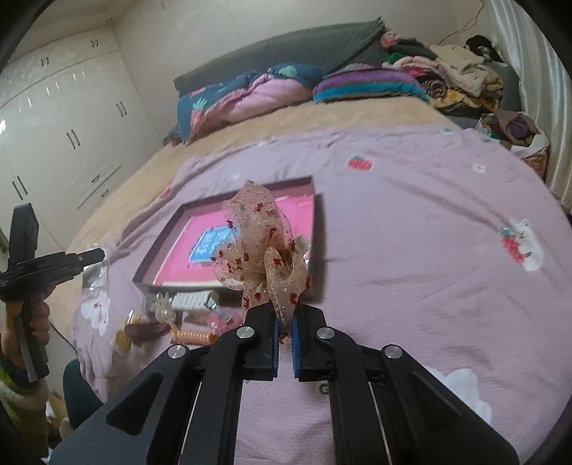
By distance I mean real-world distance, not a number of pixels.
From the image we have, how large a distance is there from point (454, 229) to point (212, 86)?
1.621m

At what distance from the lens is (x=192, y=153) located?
102.4 centimetres

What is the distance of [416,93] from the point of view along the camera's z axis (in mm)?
819

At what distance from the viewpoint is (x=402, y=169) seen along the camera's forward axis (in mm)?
373

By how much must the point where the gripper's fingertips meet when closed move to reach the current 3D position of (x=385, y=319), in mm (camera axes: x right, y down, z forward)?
(104, 50, 69)

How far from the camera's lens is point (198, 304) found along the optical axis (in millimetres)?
246

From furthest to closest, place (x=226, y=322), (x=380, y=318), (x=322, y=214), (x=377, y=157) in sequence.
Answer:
(x=377, y=157) → (x=322, y=214) → (x=226, y=322) → (x=380, y=318)

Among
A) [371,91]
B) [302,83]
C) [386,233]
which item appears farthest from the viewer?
[302,83]

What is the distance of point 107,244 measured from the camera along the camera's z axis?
1.888 feet

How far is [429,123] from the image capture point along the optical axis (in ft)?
1.771

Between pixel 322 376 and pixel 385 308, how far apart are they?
172mm

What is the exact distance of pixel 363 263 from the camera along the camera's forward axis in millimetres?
259

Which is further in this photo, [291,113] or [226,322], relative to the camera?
[291,113]

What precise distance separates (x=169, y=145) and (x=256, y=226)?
192.5 centimetres

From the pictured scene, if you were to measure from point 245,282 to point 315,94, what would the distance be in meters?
1.207

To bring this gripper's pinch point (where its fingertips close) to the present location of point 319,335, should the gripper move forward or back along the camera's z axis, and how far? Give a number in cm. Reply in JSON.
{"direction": "back", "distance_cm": 5.2}

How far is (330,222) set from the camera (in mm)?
333

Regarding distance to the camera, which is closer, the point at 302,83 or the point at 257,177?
the point at 257,177

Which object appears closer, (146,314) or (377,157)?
(146,314)

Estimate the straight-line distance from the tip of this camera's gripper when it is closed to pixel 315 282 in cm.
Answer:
14.1

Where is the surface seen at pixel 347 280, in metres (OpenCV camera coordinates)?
(0.075, 0.054, 0.251)

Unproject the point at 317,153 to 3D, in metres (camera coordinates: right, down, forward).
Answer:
(0.084, -0.203, 0.520)

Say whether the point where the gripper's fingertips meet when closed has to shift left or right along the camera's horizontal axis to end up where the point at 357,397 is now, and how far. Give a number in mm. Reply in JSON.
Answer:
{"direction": "right", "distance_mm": 19}

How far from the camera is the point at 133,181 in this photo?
3.732 feet

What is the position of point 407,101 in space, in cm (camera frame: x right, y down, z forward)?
(59.1, -64.3, 78.6)

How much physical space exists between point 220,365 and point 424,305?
217 millimetres

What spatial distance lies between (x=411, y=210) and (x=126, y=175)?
108.44 inches
